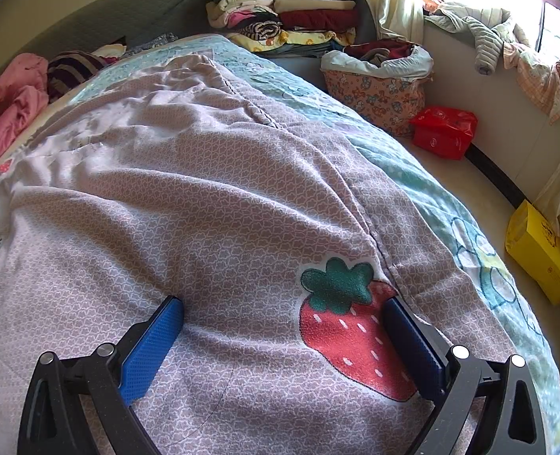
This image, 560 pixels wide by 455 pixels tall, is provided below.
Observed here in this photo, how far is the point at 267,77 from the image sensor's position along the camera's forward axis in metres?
0.310

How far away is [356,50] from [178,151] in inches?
55.56

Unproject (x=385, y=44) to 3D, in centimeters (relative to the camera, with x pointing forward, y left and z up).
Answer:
(92.7, -55.3, 97.3)

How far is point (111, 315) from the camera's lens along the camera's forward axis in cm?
8.2

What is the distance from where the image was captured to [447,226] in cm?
11.1

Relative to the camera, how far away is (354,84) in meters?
0.972

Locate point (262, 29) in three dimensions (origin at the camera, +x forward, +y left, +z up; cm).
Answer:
(97.5, 9.4, 105.7)

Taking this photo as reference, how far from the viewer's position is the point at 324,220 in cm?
10.0

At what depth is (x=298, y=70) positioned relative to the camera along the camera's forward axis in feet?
3.668

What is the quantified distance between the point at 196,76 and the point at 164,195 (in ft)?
0.822

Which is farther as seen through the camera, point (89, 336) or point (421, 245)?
point (421, 245)

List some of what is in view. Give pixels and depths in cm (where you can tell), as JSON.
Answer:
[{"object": "teal bedspread", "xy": [419, 178], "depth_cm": 13.9}, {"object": "red bag", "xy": [444, 131], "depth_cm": 83.6}, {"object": "yellow bag", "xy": [538, 250]}, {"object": "patterned laundry basket", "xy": [376, 87], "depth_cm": 90.9}]

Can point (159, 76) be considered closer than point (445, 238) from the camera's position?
No

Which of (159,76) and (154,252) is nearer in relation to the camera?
(154,252)

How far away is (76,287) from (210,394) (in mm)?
83

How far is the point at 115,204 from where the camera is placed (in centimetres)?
10.4

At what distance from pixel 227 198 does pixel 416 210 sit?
0.093 m

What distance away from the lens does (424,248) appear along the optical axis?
0.100 m
